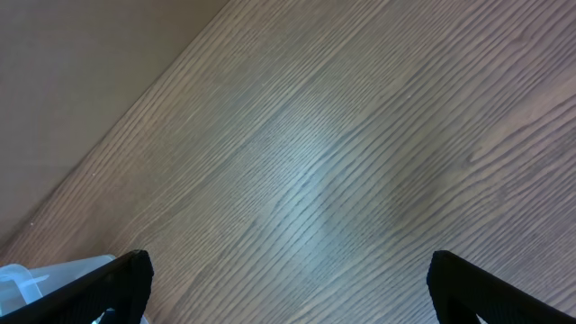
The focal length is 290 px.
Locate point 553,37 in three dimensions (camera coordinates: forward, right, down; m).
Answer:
(0.326, 0.301, -0.139)

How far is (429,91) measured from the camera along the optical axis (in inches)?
13.82

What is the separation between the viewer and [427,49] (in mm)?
354

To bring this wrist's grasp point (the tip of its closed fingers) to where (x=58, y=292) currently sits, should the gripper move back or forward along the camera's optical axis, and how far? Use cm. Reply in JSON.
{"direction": "back", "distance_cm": 2.9}

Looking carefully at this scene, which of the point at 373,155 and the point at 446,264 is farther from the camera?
the point at 373,155

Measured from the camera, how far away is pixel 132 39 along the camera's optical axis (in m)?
0.356

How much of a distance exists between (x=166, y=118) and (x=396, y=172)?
32.5 centimetres

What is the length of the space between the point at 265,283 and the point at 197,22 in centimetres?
36.8

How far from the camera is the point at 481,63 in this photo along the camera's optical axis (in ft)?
1.116

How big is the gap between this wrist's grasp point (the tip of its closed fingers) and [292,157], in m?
0.291

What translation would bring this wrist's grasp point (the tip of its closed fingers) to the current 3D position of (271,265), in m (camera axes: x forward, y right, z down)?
(0.286, -0.018, 0.102)

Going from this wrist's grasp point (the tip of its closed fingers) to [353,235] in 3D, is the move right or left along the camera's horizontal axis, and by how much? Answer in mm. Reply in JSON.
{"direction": "right", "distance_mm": 84}

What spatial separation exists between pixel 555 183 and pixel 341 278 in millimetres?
261

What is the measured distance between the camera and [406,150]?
35.3cm

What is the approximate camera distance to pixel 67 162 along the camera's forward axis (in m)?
0.432

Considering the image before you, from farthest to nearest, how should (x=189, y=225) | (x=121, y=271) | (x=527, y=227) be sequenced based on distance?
(x=189, y=225), (x=527, y=227), (x=121, y=271)

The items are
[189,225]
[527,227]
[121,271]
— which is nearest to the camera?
[121,271]

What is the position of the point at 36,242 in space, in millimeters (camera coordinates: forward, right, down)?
(463, -399, 131)

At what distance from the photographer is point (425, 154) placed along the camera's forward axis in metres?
0.348

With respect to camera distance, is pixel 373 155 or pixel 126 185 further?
pixel 126 185

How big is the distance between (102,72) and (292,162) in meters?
0.265

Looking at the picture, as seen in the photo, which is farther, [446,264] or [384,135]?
[384,135]

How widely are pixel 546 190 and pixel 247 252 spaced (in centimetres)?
35.7

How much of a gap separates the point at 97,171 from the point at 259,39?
31.6 cm

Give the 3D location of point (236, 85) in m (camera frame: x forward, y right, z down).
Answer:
(0.405, -0.068, -0.104)

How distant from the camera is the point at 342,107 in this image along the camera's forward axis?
1.222 feet

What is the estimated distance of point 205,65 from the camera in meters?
0.417
